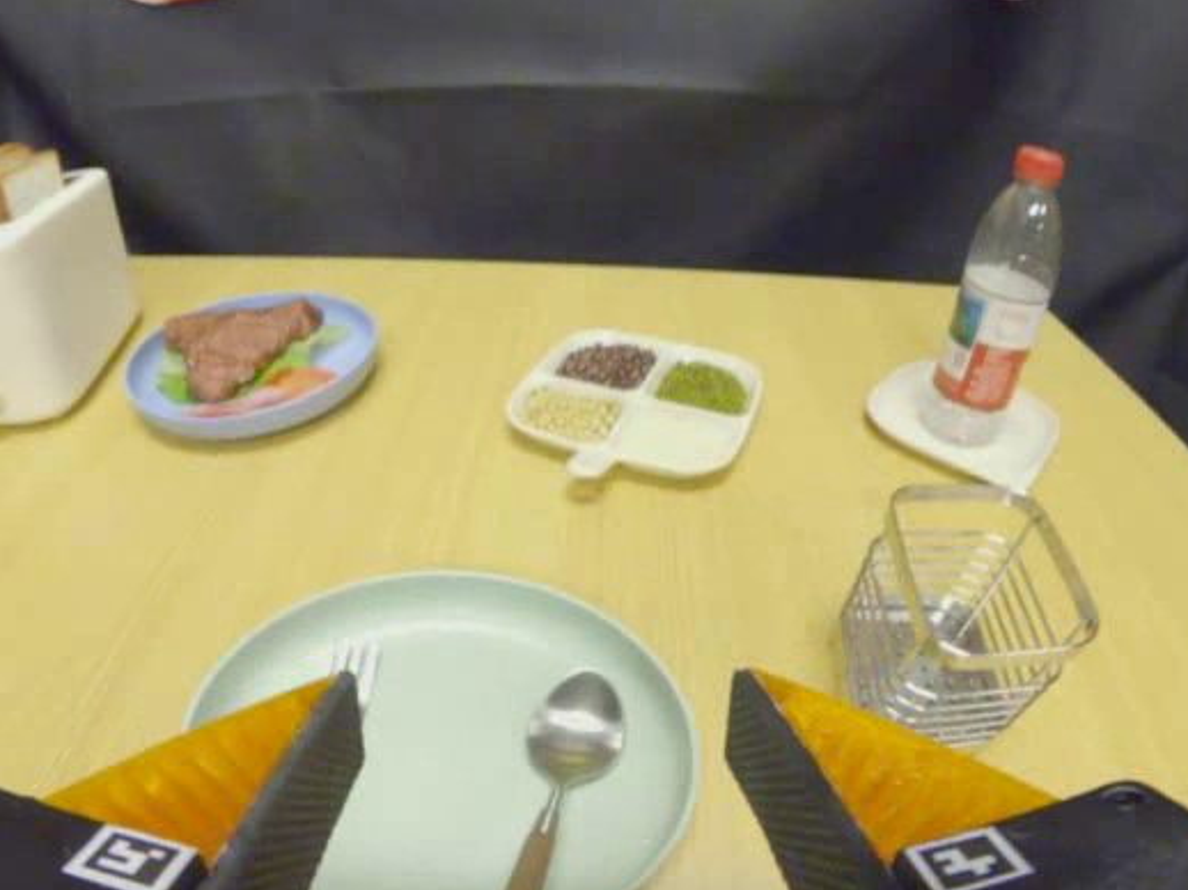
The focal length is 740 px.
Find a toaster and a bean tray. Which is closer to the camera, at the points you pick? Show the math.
Toaster: pixel (24, 301), depth ≈ 39.6 cm
Bean tray: pixel (595, 409), depth ≈ 48.4 cm
Compare the depths: 39.6 < 48.4
Closer: toaster
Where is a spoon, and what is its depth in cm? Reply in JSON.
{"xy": [583, 725], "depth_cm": 26.1}
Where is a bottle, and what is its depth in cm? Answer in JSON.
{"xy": [1021, 237], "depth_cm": 39.4}
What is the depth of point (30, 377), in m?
0.42
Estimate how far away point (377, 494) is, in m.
0.41
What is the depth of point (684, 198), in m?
0.86
